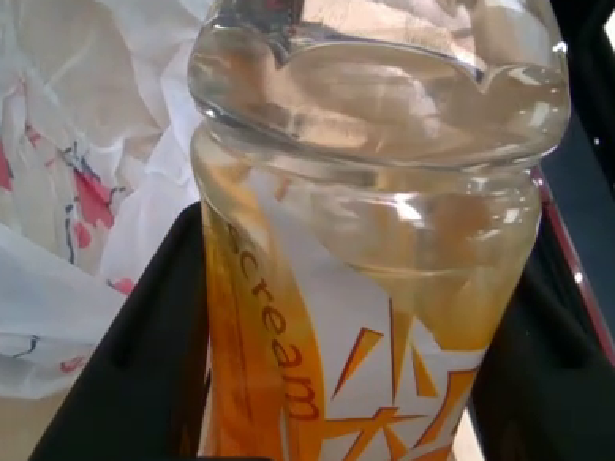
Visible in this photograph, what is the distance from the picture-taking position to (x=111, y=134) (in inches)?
13.94

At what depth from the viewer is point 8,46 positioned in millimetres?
284

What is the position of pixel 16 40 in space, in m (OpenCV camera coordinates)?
(-0.166, -0.109, 0.292)

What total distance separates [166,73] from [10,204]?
17.1 centimetres

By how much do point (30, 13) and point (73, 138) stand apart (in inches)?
3.07

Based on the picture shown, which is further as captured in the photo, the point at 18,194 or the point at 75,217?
the point at 75,217

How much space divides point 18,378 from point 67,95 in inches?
8.01

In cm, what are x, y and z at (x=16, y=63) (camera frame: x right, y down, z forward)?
(-16.2, -9.3, 28.5)

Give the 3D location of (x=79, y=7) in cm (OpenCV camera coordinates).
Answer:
(-15.3, -15.0, 34.6)

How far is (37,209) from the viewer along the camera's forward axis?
265 mm

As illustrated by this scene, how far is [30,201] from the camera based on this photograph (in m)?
0.262

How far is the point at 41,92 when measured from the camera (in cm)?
30.1

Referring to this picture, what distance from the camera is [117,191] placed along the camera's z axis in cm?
33.8

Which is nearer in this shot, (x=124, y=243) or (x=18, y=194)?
(x=18, y=194)

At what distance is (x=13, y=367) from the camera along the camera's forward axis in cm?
18.4

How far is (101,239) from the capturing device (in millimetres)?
313

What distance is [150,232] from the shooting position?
1.078ft

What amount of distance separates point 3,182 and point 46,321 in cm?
9.2

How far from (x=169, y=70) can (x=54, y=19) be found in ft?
0.263

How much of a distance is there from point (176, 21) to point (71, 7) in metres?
0.068
